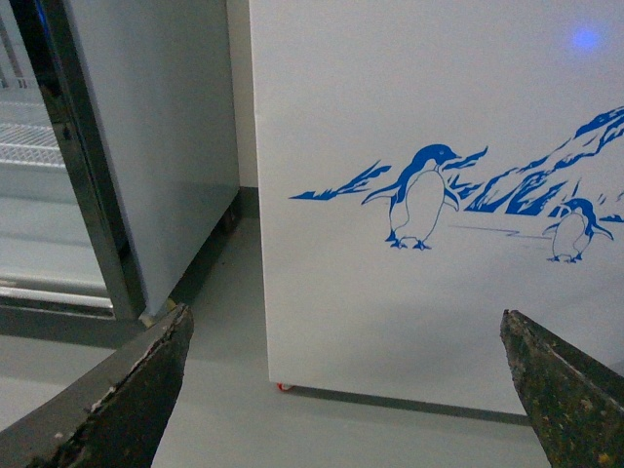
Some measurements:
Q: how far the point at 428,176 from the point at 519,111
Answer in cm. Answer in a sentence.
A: The point at 519,111 lies at a distance from the point at 428,176 of about 9.8 cm.
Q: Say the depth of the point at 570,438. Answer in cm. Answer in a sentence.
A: The distance from the camera to the point at 570,438 comes out to 7.7 cm.
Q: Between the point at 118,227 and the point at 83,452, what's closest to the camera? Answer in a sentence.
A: Looking at the point at 118,227 and the point at 83,452, what sits nearer the lens is the point at 83,452.
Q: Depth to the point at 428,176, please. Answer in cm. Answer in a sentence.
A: The point at 428,176 sits 39.5 cm from the camera.
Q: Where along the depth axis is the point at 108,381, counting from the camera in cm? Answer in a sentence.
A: Seen from the camera, the point at 108,381 lies at a depth of 7.0 cm.
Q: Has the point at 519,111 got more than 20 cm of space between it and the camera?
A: Yep
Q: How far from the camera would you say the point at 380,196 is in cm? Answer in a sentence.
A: The distance from the camera to the point at 380,196 comes out to 41.3 cm.
